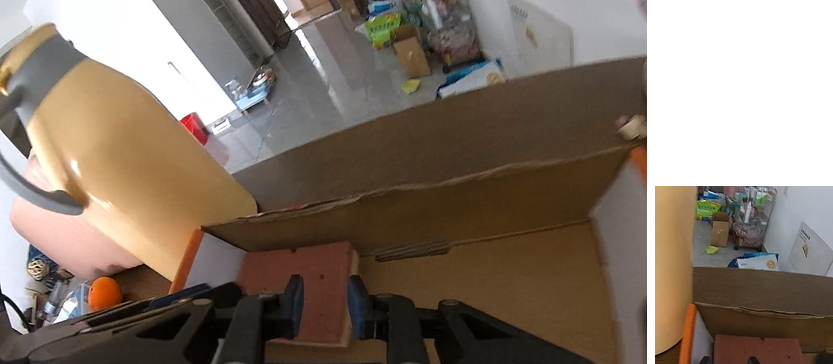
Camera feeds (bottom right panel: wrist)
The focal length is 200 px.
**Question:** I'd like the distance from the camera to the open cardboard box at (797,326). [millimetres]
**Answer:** About 224 mm.

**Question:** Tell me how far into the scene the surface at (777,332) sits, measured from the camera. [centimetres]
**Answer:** That's 22.6 cm.

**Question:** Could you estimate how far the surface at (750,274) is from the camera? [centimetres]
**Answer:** I'd say 36.4 cm.

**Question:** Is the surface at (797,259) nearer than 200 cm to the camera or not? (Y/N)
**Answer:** Y

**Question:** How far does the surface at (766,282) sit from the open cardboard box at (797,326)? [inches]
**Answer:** Roughly 5.7 in in a straight line.

